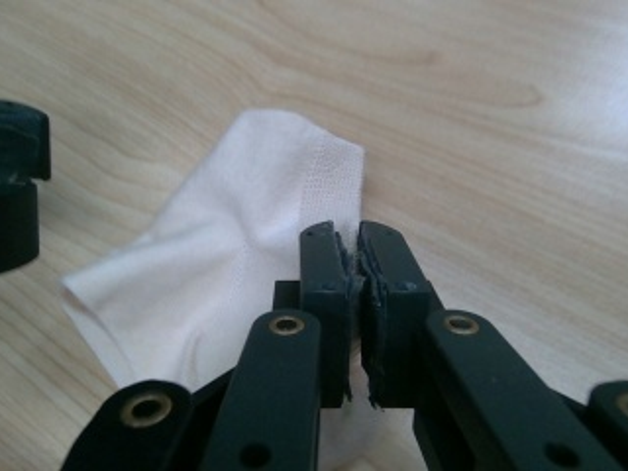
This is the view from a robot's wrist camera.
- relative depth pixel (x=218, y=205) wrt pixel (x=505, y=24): -0.057 meters
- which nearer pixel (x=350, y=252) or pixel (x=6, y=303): Pixel (x=350, y=252)
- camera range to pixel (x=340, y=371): 0.076 meters
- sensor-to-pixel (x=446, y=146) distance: 0.146 meters
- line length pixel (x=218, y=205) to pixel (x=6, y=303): 0.083 meters
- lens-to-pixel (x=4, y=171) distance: 0.125 meters
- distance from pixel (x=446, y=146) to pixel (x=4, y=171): 0.138 meters
